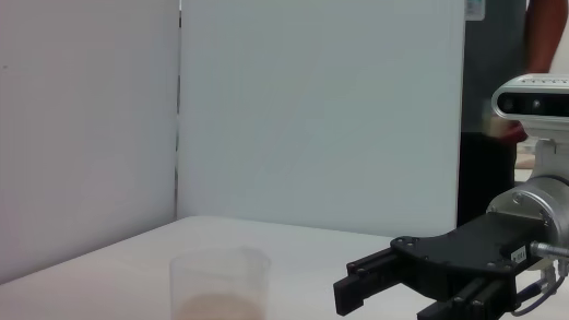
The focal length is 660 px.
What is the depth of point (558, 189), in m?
0.442
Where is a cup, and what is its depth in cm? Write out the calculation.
Position in the image: (221, 304)
Edges: (172, 305), (265, 305)
Apparent size = 265 - 172 = 93 px
True size ≈ 6.1 cm
Distance = focal length · true size / apparent size = 660 · 6.1 / 93 = 43.3 cm
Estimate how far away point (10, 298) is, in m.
0.592
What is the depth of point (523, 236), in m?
0.403
